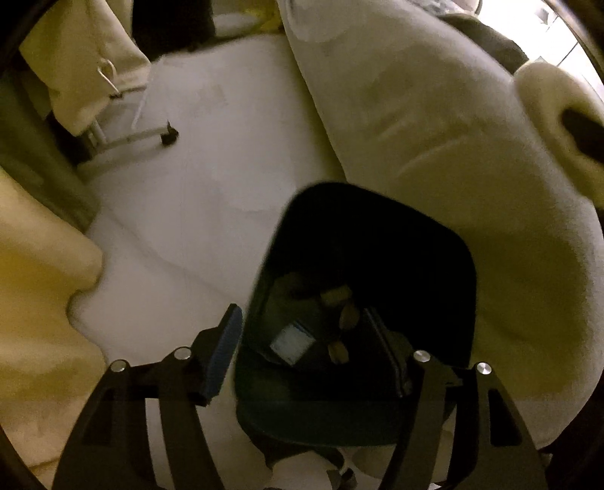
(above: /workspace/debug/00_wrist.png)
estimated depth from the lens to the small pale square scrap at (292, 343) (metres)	0.389
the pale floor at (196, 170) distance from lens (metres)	0.479
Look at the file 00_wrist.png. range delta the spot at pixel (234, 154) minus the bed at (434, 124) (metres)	0.303
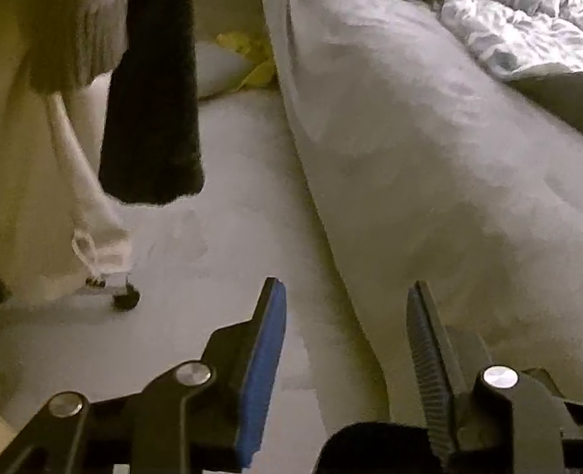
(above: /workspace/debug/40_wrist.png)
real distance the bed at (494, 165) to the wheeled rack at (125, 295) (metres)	0.614
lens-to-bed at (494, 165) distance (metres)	0.472
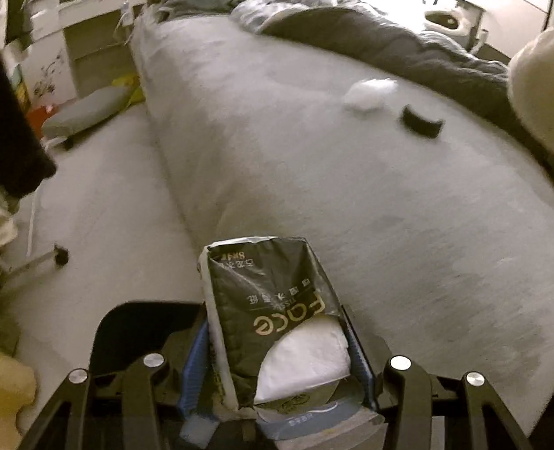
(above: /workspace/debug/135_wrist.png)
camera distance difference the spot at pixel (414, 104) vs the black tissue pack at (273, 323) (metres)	0.214
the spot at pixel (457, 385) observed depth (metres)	0.061
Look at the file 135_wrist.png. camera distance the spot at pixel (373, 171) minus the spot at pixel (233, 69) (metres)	-0.146
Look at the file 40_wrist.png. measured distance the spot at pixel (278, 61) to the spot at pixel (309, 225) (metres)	0.529
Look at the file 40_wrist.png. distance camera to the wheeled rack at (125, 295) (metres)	0.726
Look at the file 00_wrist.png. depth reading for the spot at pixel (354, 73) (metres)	0.329
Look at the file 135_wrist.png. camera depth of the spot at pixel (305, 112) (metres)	0.256
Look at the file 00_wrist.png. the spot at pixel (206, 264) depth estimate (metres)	0.426
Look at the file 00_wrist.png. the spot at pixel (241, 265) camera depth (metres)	0.440
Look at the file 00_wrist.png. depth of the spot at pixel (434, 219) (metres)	0.234
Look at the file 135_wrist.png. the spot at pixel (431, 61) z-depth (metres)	0.359
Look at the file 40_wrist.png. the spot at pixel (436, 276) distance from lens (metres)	0.499
